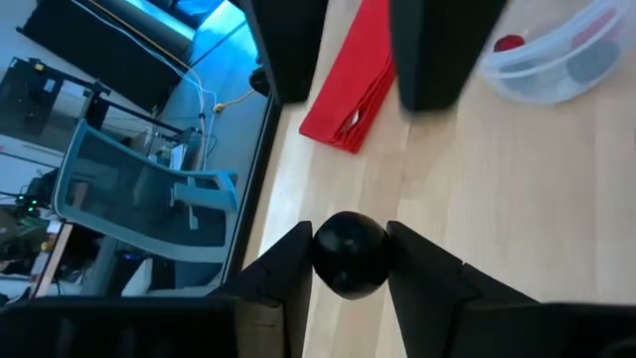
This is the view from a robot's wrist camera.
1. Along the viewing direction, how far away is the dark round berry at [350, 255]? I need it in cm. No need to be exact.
~9 centimetres
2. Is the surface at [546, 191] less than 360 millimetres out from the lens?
yes
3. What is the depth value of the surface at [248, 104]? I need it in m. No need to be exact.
~2.60 metres
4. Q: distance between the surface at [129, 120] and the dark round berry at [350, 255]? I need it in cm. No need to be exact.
~389 centimetres
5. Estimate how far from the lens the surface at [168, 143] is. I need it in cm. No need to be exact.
~334 centimetres
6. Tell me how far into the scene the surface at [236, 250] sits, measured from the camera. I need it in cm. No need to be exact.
~45 centimetres
